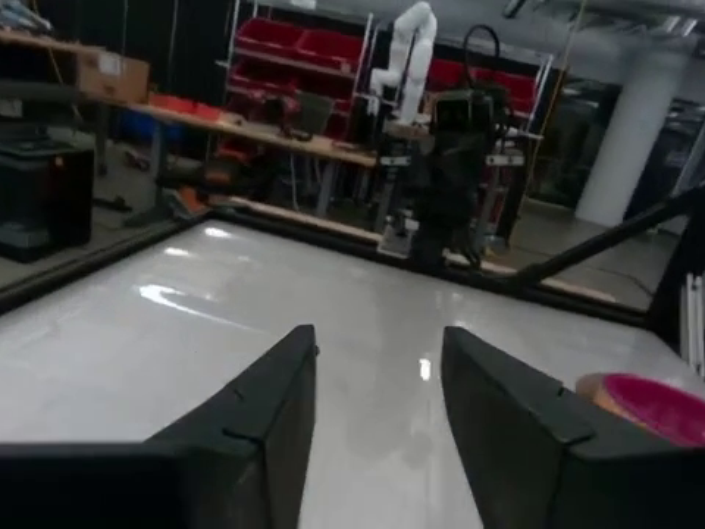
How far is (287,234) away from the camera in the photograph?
800 millimetres

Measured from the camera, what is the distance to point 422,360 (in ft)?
1.649

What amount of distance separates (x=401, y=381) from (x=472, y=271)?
1.247ft

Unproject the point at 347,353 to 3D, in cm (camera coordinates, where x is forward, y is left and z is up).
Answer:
(48.4, 0.5, -9.1)

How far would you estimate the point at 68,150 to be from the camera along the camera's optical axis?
2.415m

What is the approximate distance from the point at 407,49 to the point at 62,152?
1868 mm

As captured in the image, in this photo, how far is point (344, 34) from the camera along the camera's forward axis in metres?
3.542

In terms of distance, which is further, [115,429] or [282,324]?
[282,324]

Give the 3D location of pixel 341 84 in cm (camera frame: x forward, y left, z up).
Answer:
(346.7, 8.2, 130.8)

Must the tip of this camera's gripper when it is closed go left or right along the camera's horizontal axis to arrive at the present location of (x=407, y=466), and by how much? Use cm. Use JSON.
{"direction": "right", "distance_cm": 3.2}

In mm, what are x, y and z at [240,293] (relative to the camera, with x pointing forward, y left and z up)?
(560, 133, -34)

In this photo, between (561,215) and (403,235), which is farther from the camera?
(561,215)

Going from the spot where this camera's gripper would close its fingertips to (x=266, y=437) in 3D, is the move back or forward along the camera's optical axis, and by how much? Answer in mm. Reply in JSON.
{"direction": "back", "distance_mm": 49}

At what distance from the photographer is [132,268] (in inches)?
21.88

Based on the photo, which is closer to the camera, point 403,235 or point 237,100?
point 403,235

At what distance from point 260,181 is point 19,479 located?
3.048 meters

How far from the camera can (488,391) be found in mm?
80

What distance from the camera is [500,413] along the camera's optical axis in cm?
7.6

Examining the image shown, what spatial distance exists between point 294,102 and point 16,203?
1619 mm

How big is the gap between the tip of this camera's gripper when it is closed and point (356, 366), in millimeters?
362

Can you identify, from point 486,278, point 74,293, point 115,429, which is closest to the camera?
point 115,429

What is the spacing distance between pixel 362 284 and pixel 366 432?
0.321 m

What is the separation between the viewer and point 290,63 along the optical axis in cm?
347.2

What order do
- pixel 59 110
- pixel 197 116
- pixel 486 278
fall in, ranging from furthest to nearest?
pixel 59 110, pixel 197 116, pixel 486 278

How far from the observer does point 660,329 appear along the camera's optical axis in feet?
2.414

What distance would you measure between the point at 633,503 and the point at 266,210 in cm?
85.5

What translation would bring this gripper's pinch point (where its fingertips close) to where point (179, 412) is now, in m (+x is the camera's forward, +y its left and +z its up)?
(0.237, 0.136, -0.089)
